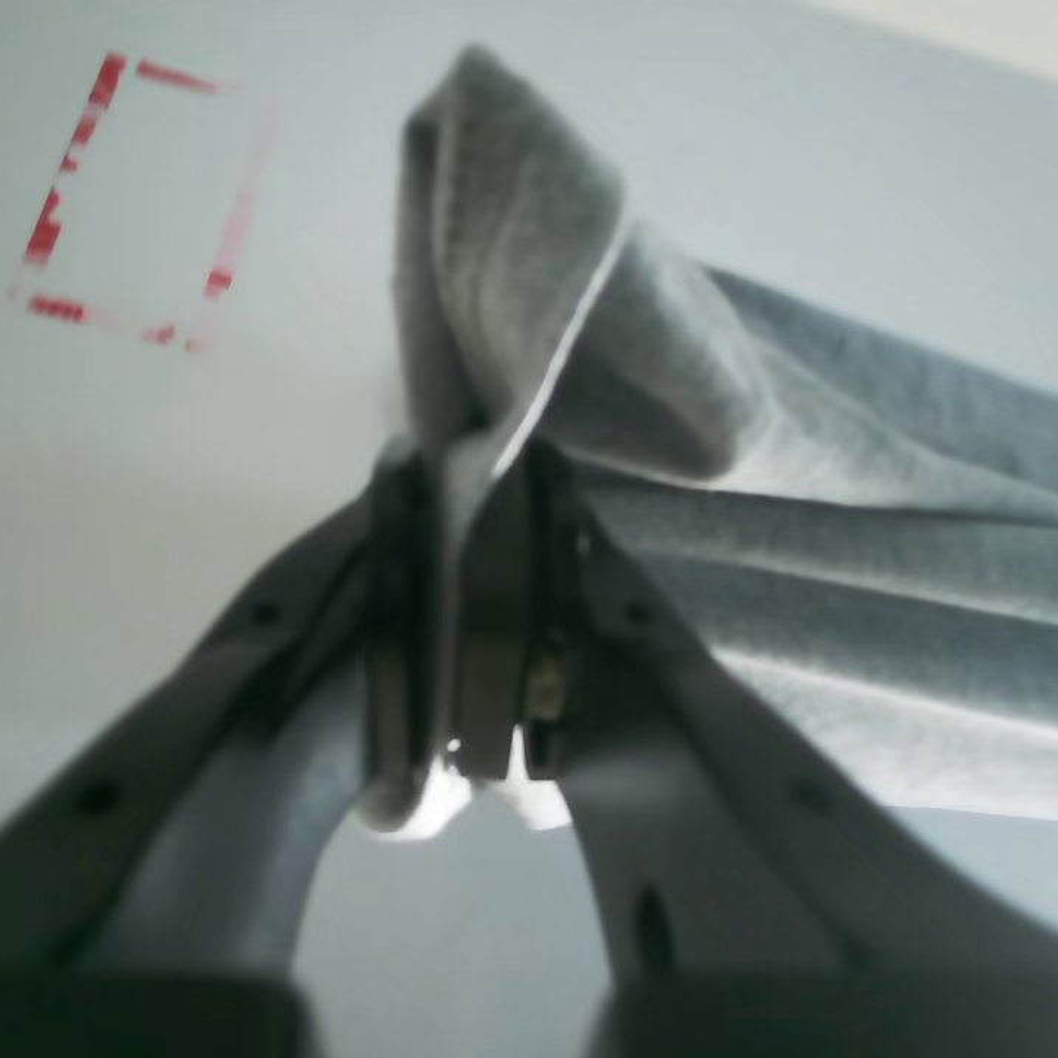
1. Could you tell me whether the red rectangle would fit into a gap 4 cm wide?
Nope.
